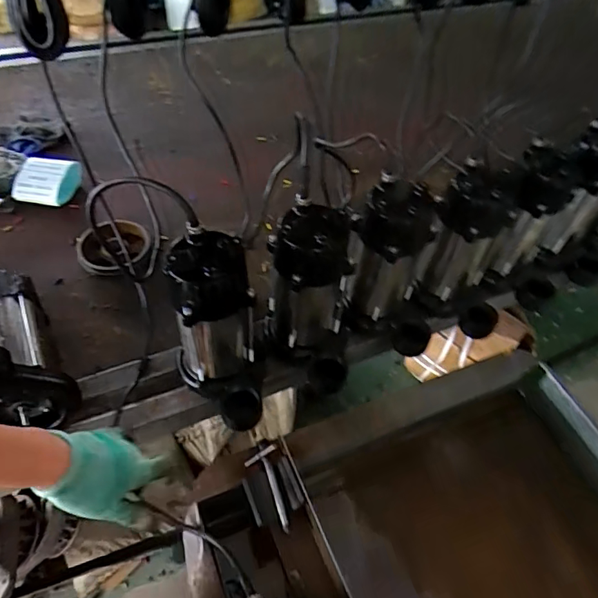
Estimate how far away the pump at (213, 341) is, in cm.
61.3
